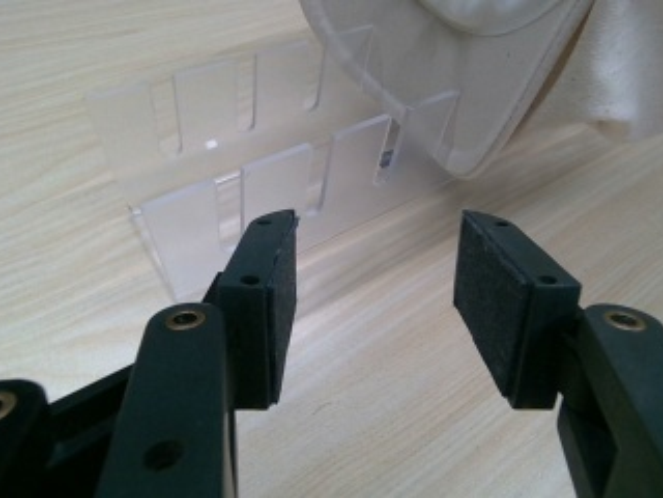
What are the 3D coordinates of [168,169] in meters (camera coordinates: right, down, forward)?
(-0.079, -0.039, 0.223)

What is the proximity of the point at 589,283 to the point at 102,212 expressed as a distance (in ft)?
0.83

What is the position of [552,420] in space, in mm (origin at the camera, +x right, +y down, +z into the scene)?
(92, 71, 183)

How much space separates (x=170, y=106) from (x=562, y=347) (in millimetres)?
191

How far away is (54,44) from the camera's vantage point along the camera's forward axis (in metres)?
0.32

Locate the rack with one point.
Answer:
(251,156)

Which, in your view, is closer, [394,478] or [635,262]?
[394,478]

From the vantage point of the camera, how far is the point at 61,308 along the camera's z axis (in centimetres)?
20.0

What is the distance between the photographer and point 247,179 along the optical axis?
16.4 centimetres

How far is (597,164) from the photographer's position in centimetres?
28.3

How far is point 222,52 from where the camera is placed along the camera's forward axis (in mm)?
329

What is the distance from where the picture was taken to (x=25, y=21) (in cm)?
33.4

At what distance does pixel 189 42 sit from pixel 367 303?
0.25 m

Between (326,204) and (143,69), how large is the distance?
0.19m

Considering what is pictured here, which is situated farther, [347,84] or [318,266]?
[347,84]

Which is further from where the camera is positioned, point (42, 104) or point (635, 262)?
point (42, 104)

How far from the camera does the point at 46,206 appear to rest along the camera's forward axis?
23.3 cm

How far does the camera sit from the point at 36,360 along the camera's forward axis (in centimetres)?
18.5
